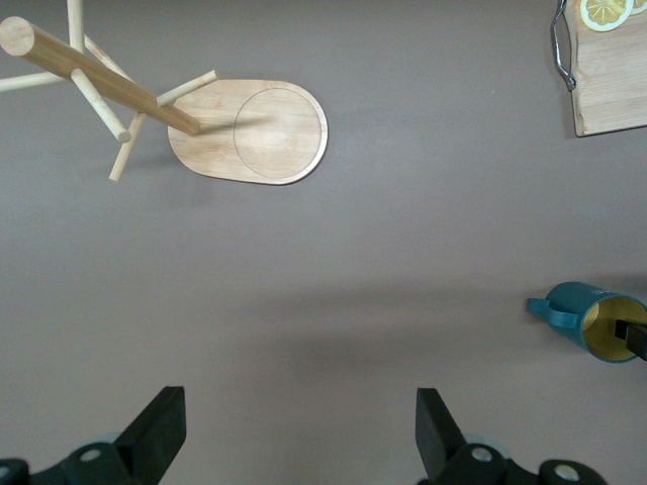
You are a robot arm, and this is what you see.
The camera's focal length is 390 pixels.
Estimate the cup's position minus the fingertip point, component-wise along the camera axes x right, y down, z forward, in inches. Answer: (11.9, 0.4, 11.2)
Where does the handle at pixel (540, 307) lie, in inches, relative to the point between the gripper's closed fingertips? Use camera axes x right, y down, z forward. Answer: (11.2, 0.6, 13.2)
